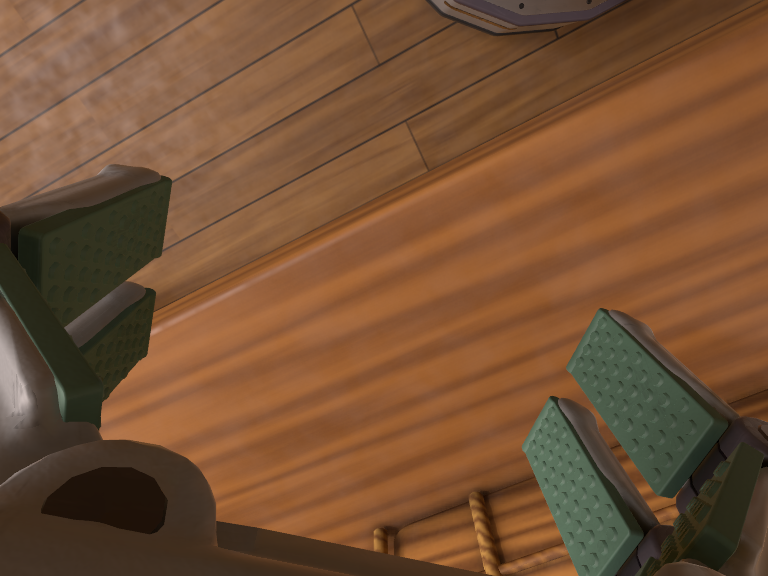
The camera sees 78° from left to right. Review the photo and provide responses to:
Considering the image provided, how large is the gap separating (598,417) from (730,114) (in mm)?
287

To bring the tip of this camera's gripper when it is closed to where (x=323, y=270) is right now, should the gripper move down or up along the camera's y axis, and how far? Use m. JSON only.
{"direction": "up", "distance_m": 0.026}

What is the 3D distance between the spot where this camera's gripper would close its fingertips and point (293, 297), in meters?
0.29

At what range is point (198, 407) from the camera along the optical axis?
0.46 meters

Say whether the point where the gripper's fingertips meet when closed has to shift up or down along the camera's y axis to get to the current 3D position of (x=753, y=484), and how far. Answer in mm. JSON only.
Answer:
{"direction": "down", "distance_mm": 17}

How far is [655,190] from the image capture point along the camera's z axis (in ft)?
1.25

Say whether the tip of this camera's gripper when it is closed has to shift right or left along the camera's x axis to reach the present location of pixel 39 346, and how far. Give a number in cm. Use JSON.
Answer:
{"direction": "left", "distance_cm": 3.2}

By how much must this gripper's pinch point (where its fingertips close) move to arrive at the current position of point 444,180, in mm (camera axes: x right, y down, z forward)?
(52, -97, 249)

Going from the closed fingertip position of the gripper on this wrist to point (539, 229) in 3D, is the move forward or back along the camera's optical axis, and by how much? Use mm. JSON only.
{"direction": "forward", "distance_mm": 263}

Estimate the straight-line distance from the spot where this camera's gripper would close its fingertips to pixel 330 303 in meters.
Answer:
0.29

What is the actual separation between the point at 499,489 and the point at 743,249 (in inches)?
12.80

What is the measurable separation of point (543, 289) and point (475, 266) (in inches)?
2.56

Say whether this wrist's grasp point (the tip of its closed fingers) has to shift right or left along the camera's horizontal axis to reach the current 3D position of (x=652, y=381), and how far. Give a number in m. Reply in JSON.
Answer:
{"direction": "right", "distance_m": 0.061}

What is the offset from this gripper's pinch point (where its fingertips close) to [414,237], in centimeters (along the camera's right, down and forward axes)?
(2.9, -5.3, 26.4)

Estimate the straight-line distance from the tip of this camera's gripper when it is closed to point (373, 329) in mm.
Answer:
300

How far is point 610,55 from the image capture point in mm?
1047

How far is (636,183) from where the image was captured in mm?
378

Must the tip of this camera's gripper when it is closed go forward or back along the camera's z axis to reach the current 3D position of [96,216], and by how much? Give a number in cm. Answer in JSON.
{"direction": "back", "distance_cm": 4.6}

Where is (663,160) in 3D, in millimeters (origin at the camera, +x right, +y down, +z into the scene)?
(219, -100, 371)

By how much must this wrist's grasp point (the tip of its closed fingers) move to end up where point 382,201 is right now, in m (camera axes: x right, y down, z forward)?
(0.002, -0.086, 0.282)
